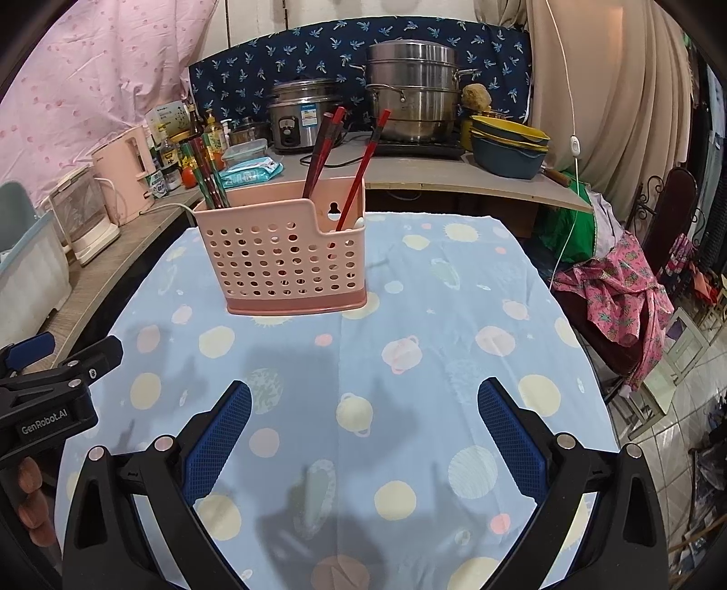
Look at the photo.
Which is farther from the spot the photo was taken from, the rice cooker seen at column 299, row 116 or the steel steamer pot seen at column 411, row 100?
The rice cooker is further.
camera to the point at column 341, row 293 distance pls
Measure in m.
Roughly 0.334 meters from the viewpoint.
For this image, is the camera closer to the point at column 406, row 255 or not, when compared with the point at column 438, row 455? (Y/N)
N
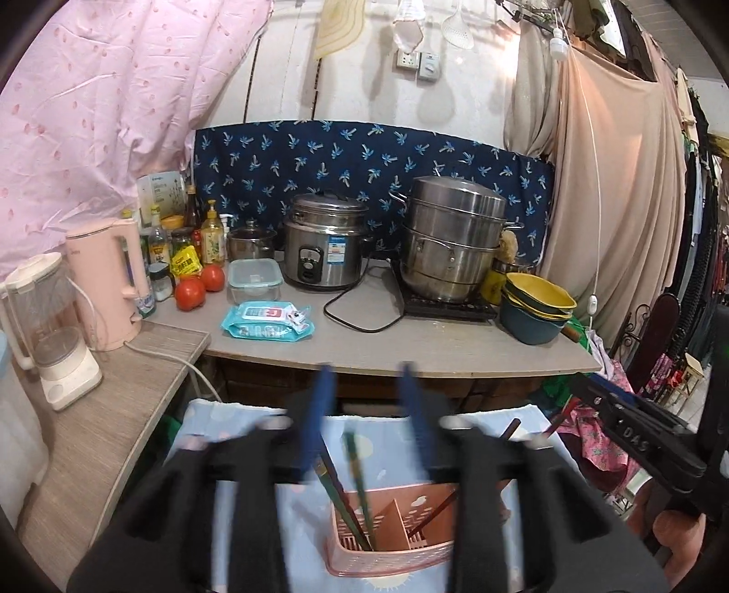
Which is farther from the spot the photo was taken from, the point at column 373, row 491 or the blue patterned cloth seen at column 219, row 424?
The blue patterned cloth seen at column 219, row 424 is further.
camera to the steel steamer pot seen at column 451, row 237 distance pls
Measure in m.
Roughly 0.670 meters from the viewpoint.
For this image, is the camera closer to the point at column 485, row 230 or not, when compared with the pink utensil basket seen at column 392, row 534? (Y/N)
N
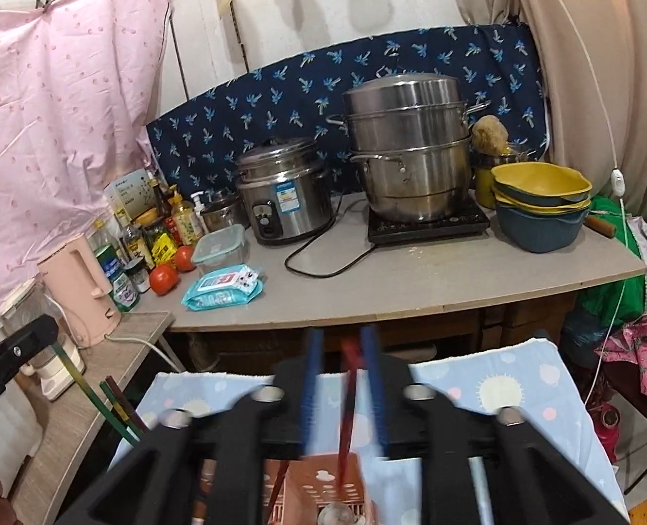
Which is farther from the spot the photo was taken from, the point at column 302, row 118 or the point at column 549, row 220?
The point at column 302, row 118 is further.
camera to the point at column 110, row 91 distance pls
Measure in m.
Roughly 0.721 meters from the viewpoint.
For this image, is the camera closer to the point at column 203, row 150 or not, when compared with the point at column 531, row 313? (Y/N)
N
